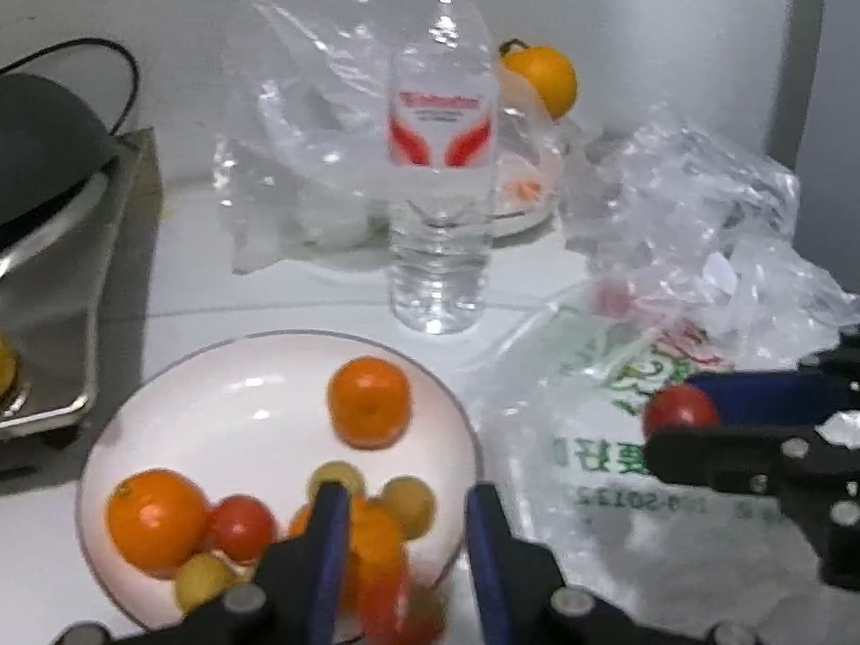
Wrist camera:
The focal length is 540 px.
If someone looks at a mirrored copy of this photo, which side, left or right, should they search for the white plate at x=239, y=414? Answer in JSON.

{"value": "right"}

After a pan to centre the white plate at x=239, y=414 that goes twice as far as needed, on which side of centre does the white plate at x=239, y=414 end up, right or left? Answer in JSON.

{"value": "right"}

